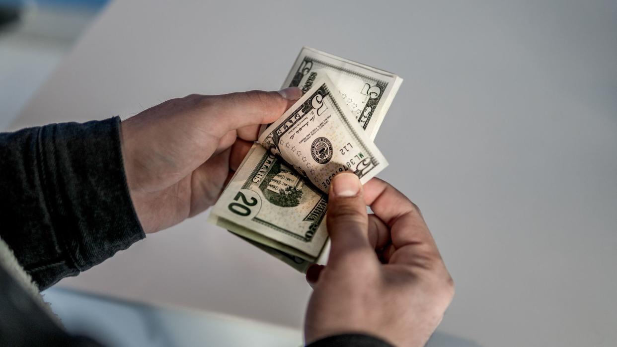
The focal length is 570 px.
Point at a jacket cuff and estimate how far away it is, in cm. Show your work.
Pixel: (87, 190)
Edge pixels: (74, 122), (102, 260)
Size in pixels = √((102 - 74)² + (260 - 122)²) = 141 px
Physical size ≈ 9.0 cm
Depth = focal length · physical size / size in pixels = 570 · 9.0 / 141 = 36.4 cm
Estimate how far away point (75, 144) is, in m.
0.356
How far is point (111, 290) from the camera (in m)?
0.475
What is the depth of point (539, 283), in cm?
46.6
